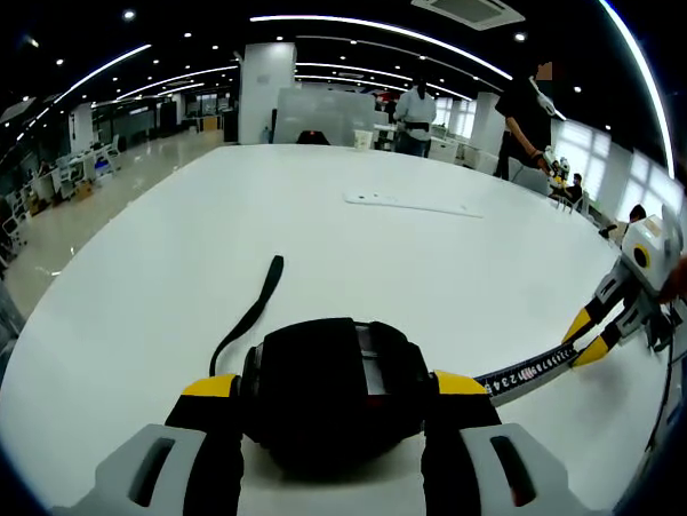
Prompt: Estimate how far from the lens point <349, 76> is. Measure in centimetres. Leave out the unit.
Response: 474.9

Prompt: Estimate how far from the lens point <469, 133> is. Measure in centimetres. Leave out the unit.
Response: 478.2

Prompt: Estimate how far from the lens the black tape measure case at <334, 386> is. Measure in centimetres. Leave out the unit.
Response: 7.5

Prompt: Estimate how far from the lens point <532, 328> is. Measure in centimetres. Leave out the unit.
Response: 20.8

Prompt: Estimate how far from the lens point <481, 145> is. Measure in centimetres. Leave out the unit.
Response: 460.3

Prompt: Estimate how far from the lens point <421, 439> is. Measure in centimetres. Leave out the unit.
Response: 12.1

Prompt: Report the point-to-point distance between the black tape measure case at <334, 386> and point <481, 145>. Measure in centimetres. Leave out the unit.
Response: 621.4

